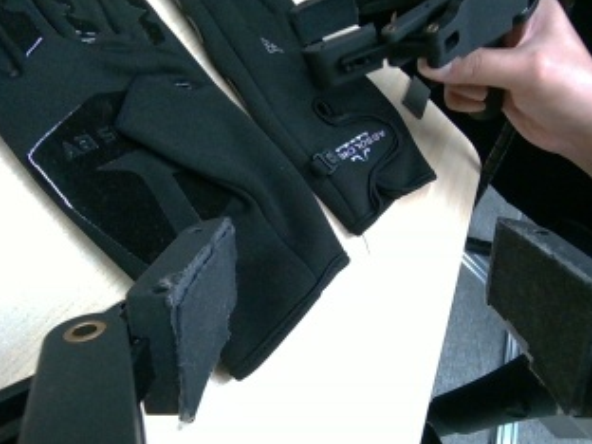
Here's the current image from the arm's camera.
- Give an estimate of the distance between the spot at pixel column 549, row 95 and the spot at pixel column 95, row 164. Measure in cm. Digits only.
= 22.9
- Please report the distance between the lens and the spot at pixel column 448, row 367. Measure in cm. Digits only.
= 108.7
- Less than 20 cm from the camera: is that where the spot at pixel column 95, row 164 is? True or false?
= true
